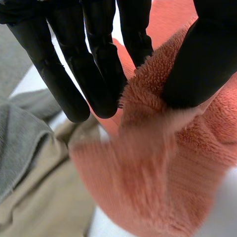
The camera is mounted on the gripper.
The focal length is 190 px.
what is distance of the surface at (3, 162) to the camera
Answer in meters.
It's 0.293 m away.
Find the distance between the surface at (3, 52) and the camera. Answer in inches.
Maybe 21.5 in.
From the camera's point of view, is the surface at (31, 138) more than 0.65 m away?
No.
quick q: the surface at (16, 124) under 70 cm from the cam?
Yes.
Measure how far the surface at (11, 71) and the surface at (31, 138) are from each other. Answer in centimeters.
The distance is about 36.1 cm.
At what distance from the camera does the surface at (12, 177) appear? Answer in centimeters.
About 28.4 cm from the camera.
